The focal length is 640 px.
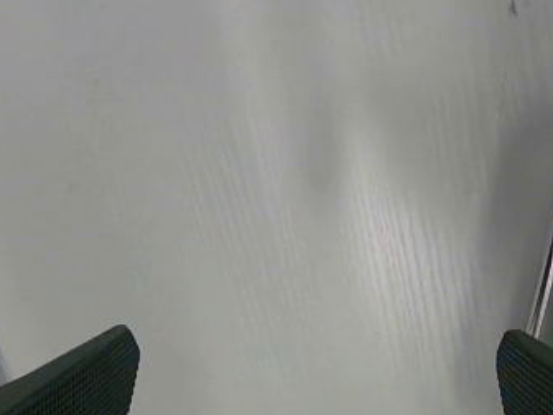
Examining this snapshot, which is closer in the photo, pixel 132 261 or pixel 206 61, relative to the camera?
pixel 206 61

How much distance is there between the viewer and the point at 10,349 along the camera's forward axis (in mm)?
357

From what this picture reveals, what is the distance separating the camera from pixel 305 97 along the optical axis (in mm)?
282

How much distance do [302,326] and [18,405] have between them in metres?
0.219

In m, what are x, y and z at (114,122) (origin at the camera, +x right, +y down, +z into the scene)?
(-0.075, -0.039, 0.308)

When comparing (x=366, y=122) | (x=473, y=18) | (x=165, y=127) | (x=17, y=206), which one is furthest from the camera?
(x=17, y=206)

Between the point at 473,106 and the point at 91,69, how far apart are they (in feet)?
0.564

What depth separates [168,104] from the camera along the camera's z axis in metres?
0.299

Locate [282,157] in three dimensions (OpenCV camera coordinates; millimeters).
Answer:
(3, -22, 291)

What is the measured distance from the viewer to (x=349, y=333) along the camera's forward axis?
30.2 centimetres

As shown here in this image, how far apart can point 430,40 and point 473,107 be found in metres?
0.033

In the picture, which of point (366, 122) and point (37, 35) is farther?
point (37, 35)

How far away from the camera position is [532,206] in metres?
0.267

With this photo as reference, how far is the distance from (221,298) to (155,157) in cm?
7.5

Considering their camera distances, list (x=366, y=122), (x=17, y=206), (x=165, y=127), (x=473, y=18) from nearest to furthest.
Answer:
(x=473, y=18), (x=366, y=122), (x=165, y=127), (x=17, y=206)

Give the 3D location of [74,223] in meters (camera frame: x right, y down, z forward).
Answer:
(-0.100, 0.008, 0.327)

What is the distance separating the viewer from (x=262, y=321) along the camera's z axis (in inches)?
12.32

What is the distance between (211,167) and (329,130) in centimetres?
5.8

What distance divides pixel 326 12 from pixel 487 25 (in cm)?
6.6

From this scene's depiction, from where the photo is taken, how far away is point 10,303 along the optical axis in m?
0.349

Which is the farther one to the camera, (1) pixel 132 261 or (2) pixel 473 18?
(1) pixel 132 261

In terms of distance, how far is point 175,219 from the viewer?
1.023ft

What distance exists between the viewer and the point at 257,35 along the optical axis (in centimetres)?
28.1
